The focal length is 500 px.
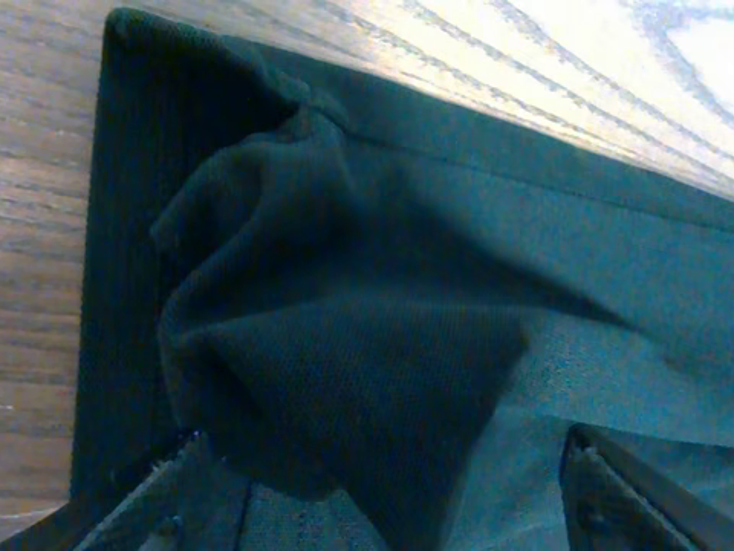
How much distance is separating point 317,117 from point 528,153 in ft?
0.246

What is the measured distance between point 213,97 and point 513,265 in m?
0.100

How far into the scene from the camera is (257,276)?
0.122m

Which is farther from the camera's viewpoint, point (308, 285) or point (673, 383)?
point (673, 383)

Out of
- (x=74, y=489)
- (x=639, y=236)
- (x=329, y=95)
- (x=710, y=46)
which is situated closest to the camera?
(x=74, y=489)

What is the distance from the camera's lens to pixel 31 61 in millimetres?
110

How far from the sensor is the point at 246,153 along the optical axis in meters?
0.119

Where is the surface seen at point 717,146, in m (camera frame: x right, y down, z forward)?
(0.151, -0.056, 0.209)

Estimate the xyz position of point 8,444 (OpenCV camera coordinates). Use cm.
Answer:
(-7.3, 3.4, 10.1)

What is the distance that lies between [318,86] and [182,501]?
4.12 inches

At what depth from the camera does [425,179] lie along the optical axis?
0.487 ft

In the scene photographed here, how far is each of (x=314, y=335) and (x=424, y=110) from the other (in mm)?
81

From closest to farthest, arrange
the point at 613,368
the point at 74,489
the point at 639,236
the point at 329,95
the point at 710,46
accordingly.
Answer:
the point at 74,489
the point at 329,95
the point at 613,368
the point at 639,236
the point at 710,46

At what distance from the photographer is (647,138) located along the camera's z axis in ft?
0.626

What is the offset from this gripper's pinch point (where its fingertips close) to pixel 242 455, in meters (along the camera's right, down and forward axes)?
(-0.027, 0.004, 0.010)

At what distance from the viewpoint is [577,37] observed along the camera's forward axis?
0.180 metres

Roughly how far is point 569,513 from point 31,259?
0.397 ft

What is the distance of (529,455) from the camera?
0.146 metres

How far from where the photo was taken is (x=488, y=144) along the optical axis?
0.521 ft

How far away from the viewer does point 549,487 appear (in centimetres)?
15.1

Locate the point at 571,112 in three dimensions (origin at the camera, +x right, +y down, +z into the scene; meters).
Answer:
(0.073, -0.058, 0.175)

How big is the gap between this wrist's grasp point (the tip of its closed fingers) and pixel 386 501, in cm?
1.7

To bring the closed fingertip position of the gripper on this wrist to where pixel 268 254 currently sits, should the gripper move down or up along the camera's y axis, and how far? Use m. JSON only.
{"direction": "up", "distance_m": 0.039}

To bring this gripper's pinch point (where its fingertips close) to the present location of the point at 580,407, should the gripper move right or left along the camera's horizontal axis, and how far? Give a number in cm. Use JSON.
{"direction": "right", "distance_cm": 6.4}

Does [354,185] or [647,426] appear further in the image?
[647,426]

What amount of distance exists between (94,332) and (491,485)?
111 millimetres

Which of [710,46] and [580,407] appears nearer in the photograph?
[580,407]
